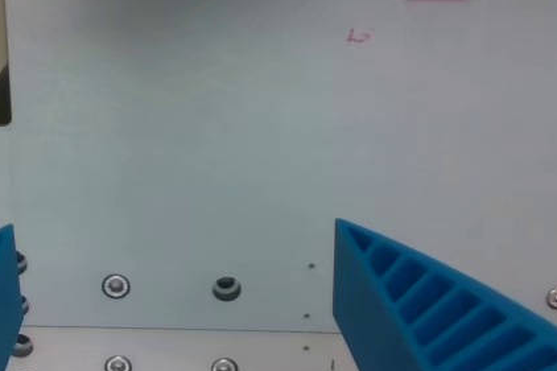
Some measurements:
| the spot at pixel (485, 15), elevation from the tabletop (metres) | 0.00 |
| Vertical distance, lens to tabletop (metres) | 0.42 |
